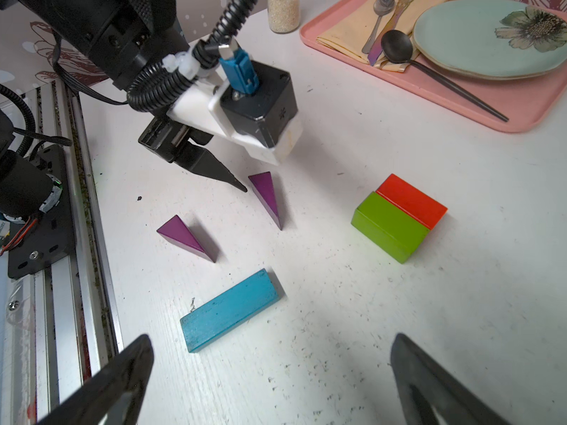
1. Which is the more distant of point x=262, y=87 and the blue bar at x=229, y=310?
the blue bar at x=229, y=310
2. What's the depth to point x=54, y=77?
46.5 cm
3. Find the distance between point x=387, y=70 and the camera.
37.4 cm
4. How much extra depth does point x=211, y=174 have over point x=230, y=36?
9.9 cm
